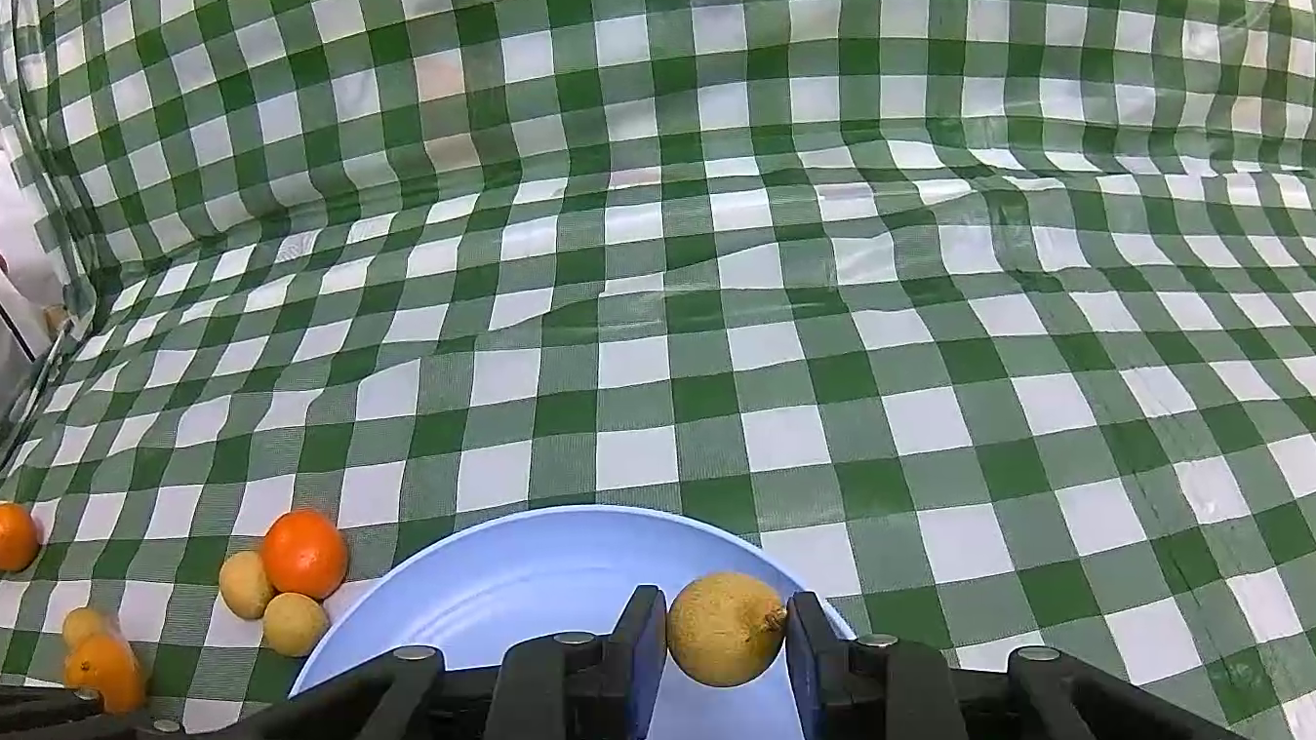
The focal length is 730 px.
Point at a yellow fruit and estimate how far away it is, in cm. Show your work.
Pixel: (725, 620)
Edge pixels: (726, 572), (726, 686)
Span in the image = 686 - 572 = 114 px
True span ≈ 2.2 cm
Distance = focal length * true span / span in the image = 730 * 2.2 / 114 = 14.1 cm
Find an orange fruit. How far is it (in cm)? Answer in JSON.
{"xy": [302, 546], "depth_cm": 25.4}
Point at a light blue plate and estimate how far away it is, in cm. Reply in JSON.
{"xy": [519, 576], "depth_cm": 25.0}
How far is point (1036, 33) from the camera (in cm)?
41.9
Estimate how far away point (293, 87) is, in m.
0.39
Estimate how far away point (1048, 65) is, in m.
0.43
